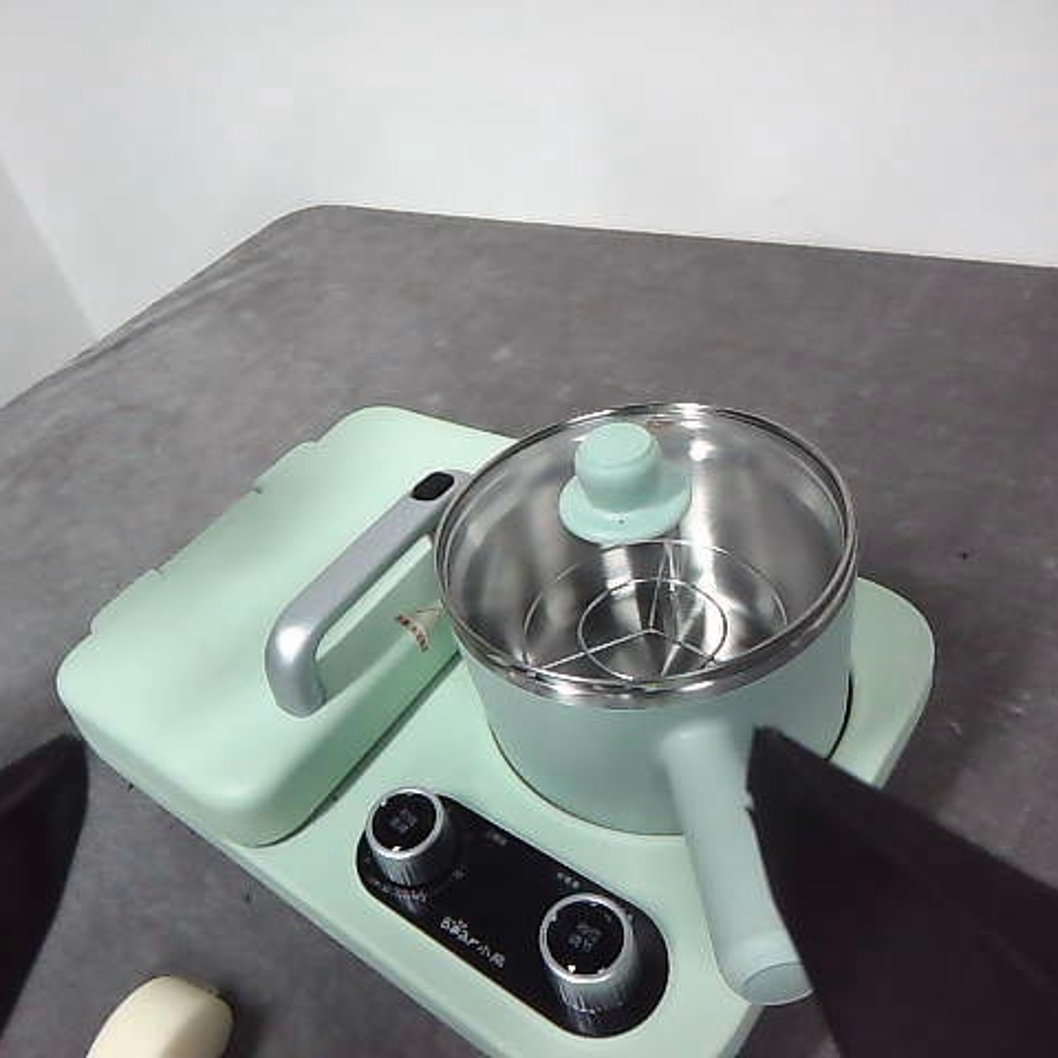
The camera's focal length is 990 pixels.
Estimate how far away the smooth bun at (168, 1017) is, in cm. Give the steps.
Real size ≈ 5.0 cm
Endpoints: (109, 1017), (232, 1017)
Size in pixels = 232 - 109 = 123 px
Distance from the camera = focal length · real size / size in pixels = 990 · 5.0 / 123 = 40.2 cm
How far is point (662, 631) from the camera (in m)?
0.39
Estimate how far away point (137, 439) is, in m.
0.82
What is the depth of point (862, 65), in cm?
67.1
